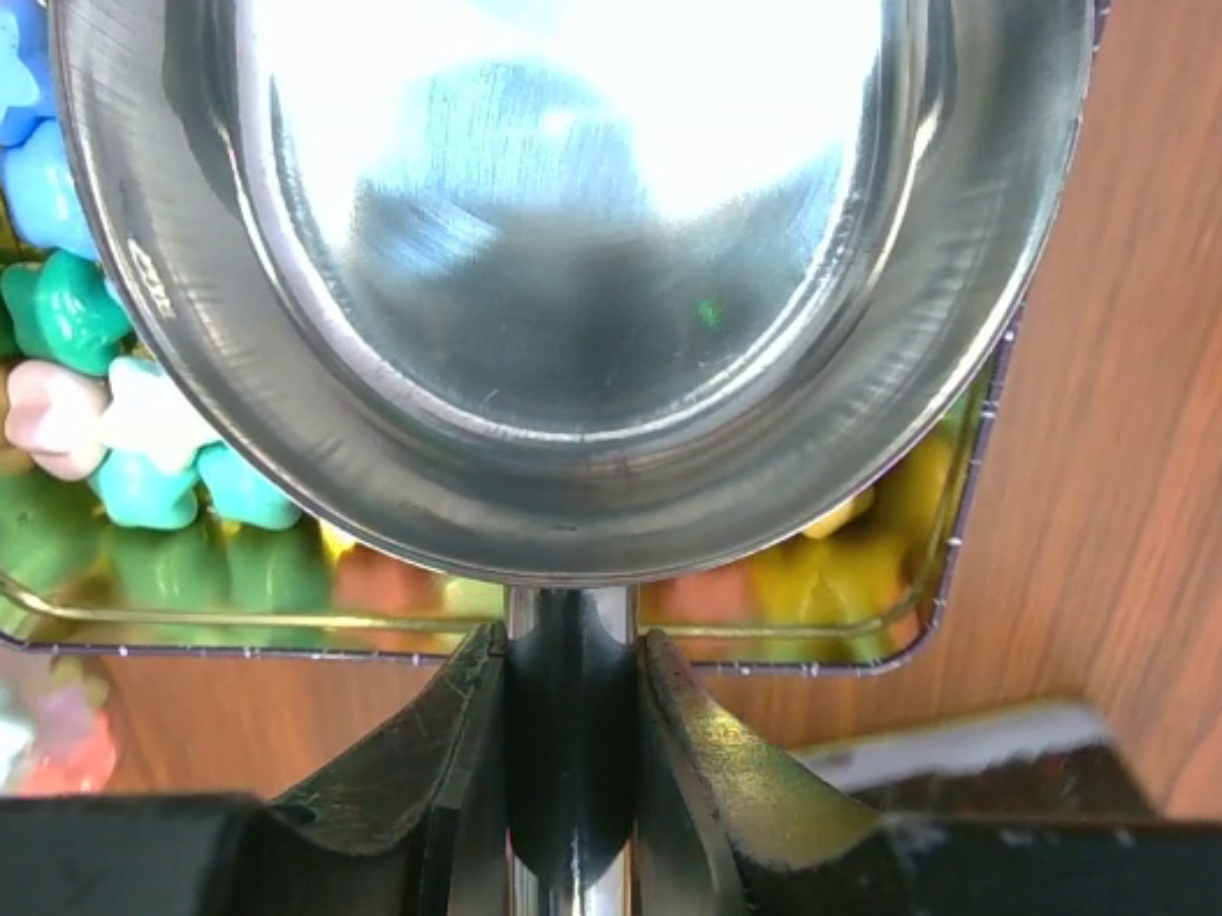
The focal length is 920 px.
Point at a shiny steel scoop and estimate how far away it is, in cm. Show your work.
Location: (576, 272)
Endpoints: (117, 274), (1026, 274)
Size in pixels = 1026 - 117 = 909 px
Real size ~ 10.8 cm
Distance from the camera = focal length * real size / size in pixels = 920 * 10.8 / 909 = 10.9 cm
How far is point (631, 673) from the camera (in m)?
0.122
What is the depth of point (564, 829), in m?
0.122
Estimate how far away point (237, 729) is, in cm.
24.7
